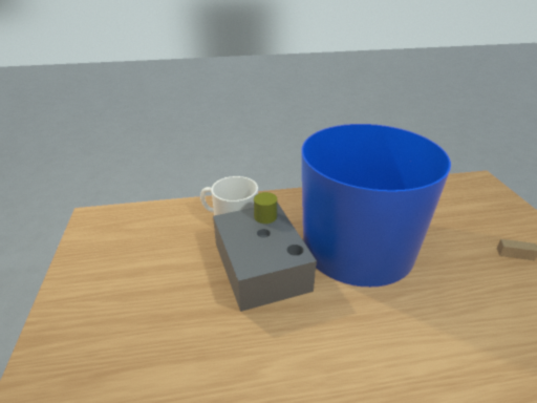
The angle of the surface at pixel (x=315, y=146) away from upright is 3°.
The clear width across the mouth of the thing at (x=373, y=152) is 251 mm.
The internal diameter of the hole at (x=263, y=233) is 26 mm.
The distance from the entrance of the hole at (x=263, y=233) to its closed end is 15 mm.
